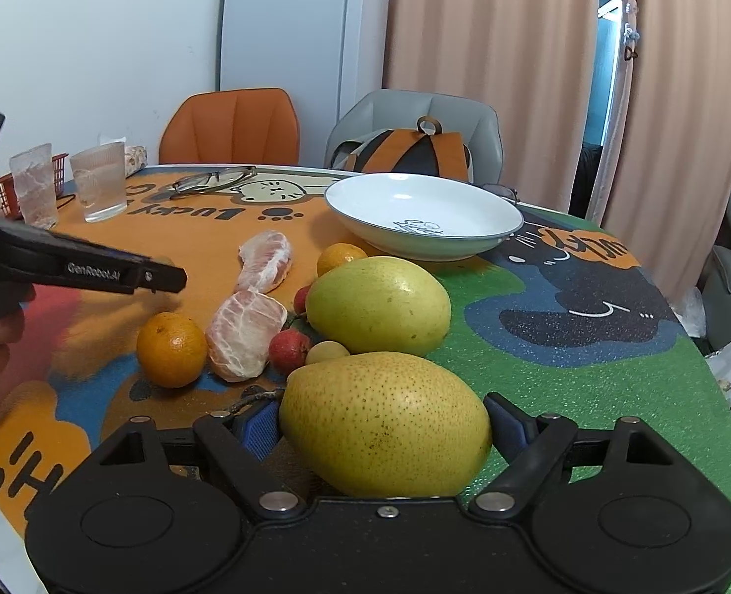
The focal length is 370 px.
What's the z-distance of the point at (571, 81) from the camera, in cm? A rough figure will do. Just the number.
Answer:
117
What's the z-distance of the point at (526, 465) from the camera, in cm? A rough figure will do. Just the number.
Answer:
6
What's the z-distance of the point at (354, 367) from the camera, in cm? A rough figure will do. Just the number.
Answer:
11
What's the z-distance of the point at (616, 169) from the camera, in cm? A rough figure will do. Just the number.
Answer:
128
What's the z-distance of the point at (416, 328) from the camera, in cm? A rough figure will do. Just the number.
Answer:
18
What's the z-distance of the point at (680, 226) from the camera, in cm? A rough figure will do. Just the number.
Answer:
128
